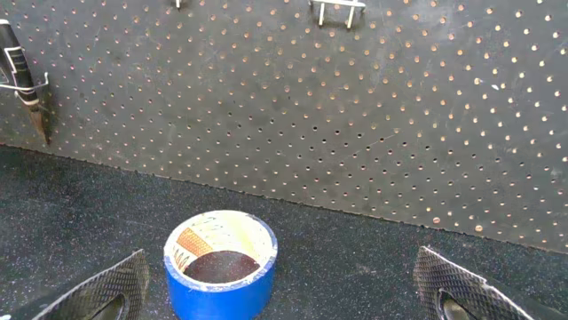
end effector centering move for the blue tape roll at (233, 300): 1.4 inches to the left, 4.4 inches down
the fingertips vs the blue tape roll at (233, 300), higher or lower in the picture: higher
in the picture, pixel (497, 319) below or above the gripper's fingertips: below
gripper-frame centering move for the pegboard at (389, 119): 4.4 inches to the right, 1.4 inches down
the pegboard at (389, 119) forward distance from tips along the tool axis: 9.2 inches
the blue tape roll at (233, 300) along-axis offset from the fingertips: 2.4 inches
